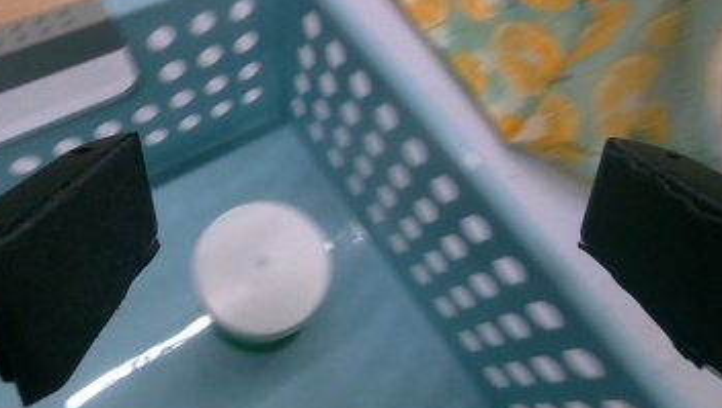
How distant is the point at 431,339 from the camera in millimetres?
185

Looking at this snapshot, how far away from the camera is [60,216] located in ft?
0.20

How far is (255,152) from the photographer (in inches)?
8.12

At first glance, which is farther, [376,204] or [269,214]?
[376,204]

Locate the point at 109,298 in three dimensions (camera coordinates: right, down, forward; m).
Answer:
(-0.042, 0.016, 0.073)

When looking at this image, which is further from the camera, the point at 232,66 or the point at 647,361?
the point at 232,66

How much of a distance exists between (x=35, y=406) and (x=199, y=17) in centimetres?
14.8

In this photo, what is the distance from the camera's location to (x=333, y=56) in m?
0.15

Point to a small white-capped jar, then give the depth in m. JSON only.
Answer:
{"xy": [259, 273], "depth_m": 0.129}

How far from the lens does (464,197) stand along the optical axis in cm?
13.1

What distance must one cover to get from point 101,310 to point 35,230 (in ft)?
0.06

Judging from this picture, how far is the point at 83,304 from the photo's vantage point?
0.07 metres

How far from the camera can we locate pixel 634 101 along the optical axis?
0.731 ft

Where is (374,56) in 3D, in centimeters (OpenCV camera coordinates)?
(0.4, -4.6, 13.9)

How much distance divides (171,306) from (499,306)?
0.12 metres

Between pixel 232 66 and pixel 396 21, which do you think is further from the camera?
pixel 396 21

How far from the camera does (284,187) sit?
0.661 ft

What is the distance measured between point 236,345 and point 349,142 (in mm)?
90
